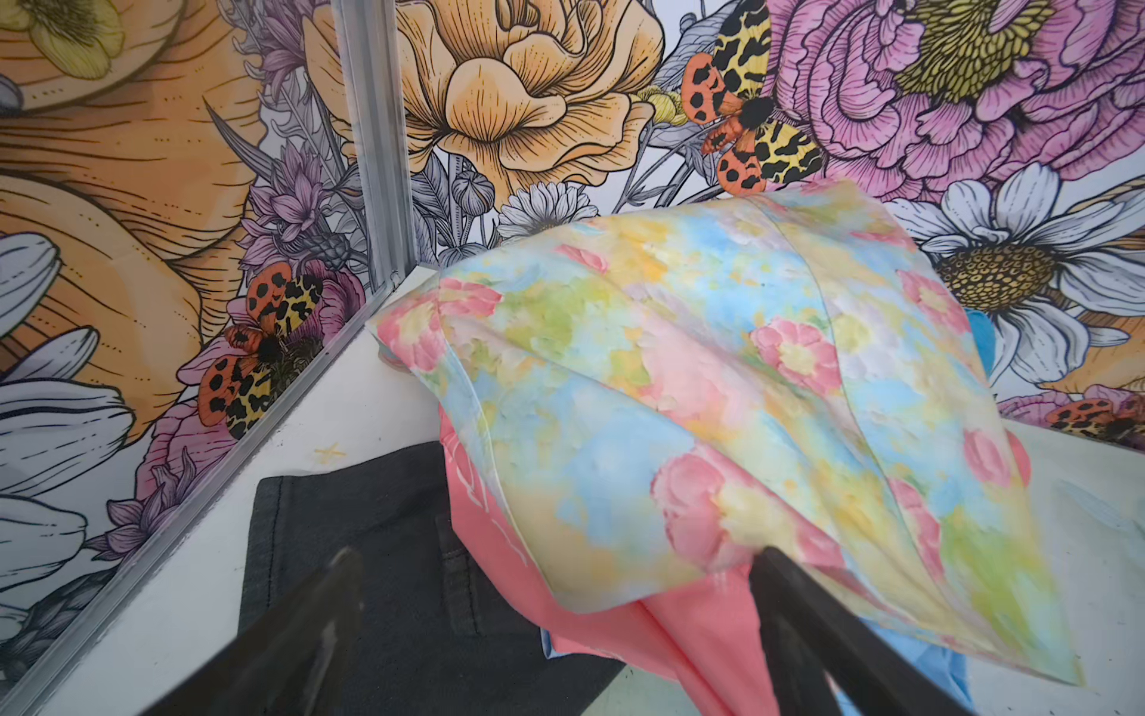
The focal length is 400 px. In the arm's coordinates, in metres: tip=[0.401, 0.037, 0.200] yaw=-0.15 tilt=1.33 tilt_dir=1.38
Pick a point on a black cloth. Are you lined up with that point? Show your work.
Black cloth: pixel (447, 652)
Going straight down, the gripper lands at: (545, 614)
Error right in the picture ≈ -0.037 m
Error up in the picture ≈ 0.030 m, ignoring height (the point only appears below the landing spot because of the viewpoint)
Picture right, in the arm's axes = (cos(yaw), sin(yaw)) = (cos(-0.15), sin(-0.15)) = (0.989, -0.149)
Picture up, in the arm's axes = (-sin(yaw), cos(yaw)) = (0.149, 0.989)
Move = error right × picture right + error up × picture up = -0.037 × (0.989, -0.149) + 0.030 × (0.149, 0.989) = (-0.032, 0.035) m
New position = tip + move = (0.401, 0.037) + (-0.032, 0.035) = (0.369, 0.072) m
Distance to move = √((-0.032)² + 0.035²) = 0.047 m
Lined up (within 0.02 m)? 0.047 ≥ 0.02, so no
